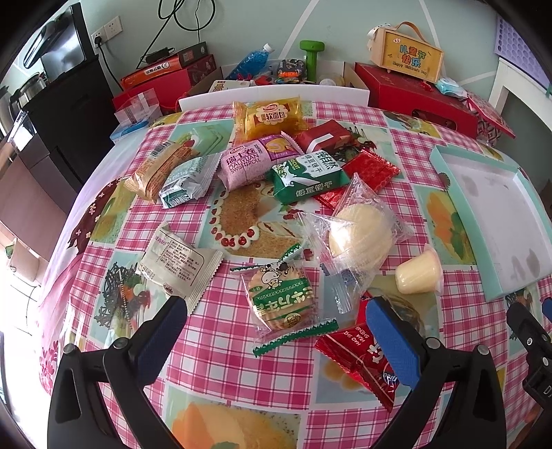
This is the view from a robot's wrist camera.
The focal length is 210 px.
<question>Does the camera see the point at (115,284) from a shorter distance than the point at (203,361)? (Y/N)</question>
<answer>N</answer>
<question>Does the point at (223,325) sit beyond the 310mm mark from the camera? (Y/N)</question>
<answer>N</answer>
<question>Measure how far the point at (364,280) and the point at (115,284) are from each other.</question>
<answer>about 265mm</answer>
<question>How far is the point at (351,125) from where the picture was taken?</question>
<answer>about 291mm</answer>
